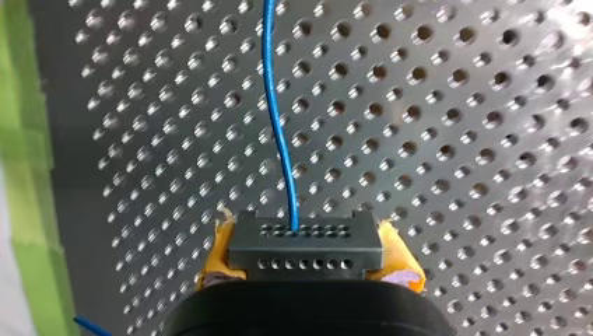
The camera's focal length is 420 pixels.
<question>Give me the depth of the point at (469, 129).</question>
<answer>0.222 m</answer>
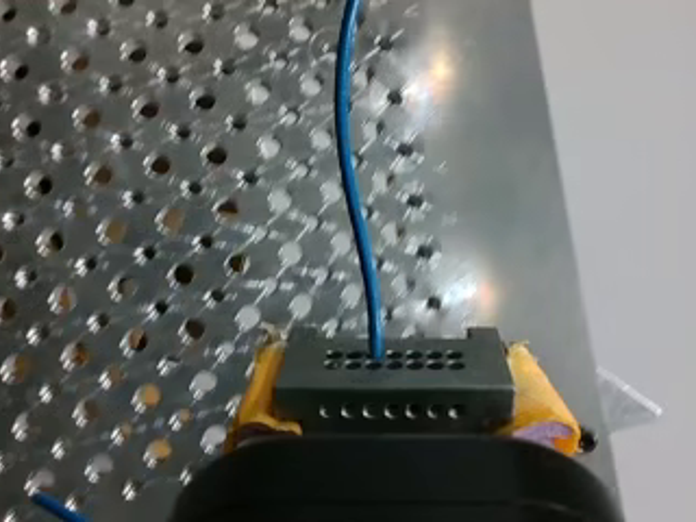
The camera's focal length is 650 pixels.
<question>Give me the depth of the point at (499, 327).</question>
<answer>0.256 m</answer>
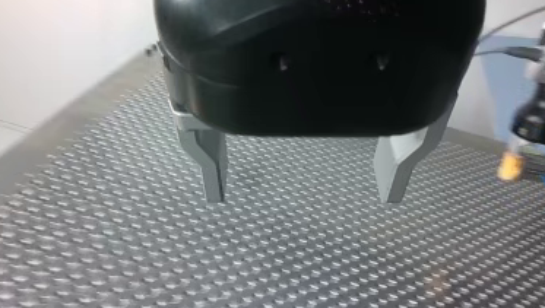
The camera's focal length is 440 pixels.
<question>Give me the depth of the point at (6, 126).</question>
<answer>1.623 m</answer>
